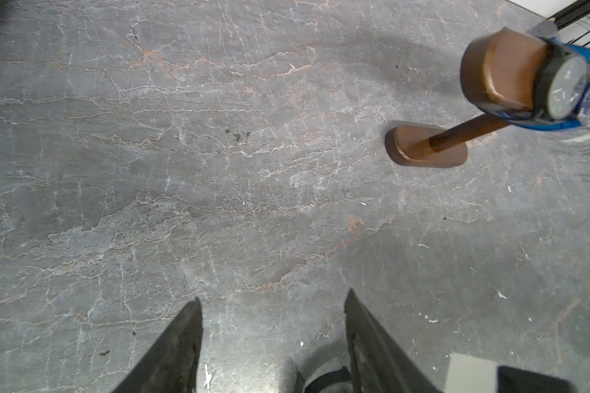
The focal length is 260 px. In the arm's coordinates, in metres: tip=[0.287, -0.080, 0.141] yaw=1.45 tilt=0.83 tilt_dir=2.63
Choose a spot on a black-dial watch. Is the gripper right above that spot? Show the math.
Black-dial watch: pixel (561, 79)
Where the gripper would land: (210, 276)
Offset right in the image ≈ 0.197 m
Offset up in the image ≈ 0.120 m
Image right, in the arm's axes = (cos(yaw), sin(yaw)) = (cos(1.45), sin(1.45)) = (0.121, 0.993)
Image up, in the arm's axes = (-sin(yaw), cos(yaw)) = (-0.993, 0.121)
Move = offset right · image right + offset up · image up = 0.197 · (0.121, 0.993) + 0.120 · (-0.993, 0.121) = (-0.095, 0.210) m
Target = tip + move = (0.287, -0.080) + (-0.095, 0.210) = (0.192, 0.130) m
Length of the move = √((-0.095)² + 0.210²) = 0.230 m
Lined up (within 0.02 m)? 0.230 ≥ 0.02, so no
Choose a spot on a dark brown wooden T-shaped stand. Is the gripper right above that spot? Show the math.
Dark brown wooden T-shaped stand: pixel (417, 145)
Where the gripper would land: (210, 276)
Offset right in the image ≈ 0.237 m
Offset up in the image ≈ 0.130 m
Image right, in the arm's axes = (cos(yaw), sin(yaw)) = (cos(1.45), sin(1.45)) = (0.121, 0.993)
Image up, in the arm's axes = (-sin(yaw), cos(yaw)) = (-0.993, 0.121)
Move = offset right · image right + offset up · image up = 0.237 · (0.121, 0.993) + 0.130 · (-0.993, 0.121) = (-0.100, 0.251) m
Target = tip + move = (0.287, -0.080) + (-0.100, 0.251) = (0.187, 0.171) m
Length of the move = √((-0.100)² + 0.251²) = 0.270 m
Lined up (within 0.02 m)? 0.270 ≥ 0.02, so no
